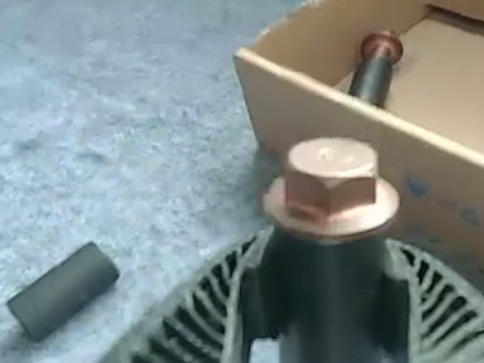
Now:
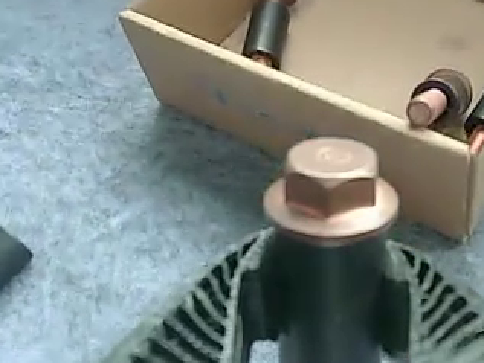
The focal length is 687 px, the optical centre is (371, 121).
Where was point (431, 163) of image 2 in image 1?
out of view
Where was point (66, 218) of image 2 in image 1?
[156, 245]
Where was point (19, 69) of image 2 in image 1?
[126, 104]
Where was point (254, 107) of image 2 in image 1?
hidden
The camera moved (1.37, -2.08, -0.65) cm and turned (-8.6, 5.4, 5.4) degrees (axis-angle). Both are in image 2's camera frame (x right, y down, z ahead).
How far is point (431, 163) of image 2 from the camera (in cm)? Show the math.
Match in image 1: out of view, so can't triangulate
Depth by eye ≈ 22.1 cm
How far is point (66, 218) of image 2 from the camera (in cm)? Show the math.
Match in image 1: (156, 245)
Lens distortion: small
Corrected for the turn = (156, 245) rotated by (8.6, -5.4, -5.4) degrees = (95, 166)
Disparity in y = 166 - 218 = -52 px
Pixels from centre = 166 - 121 = 45 px
Depth = (focal length * move down - pixels from centre * move ahead) / disparity = (687 * (-2.08) - 45 * (-0.65)) / (-52) = (-1428.96 - (-29.25)) / (-52) = -1399.71 / (-52) = 26.9 cm
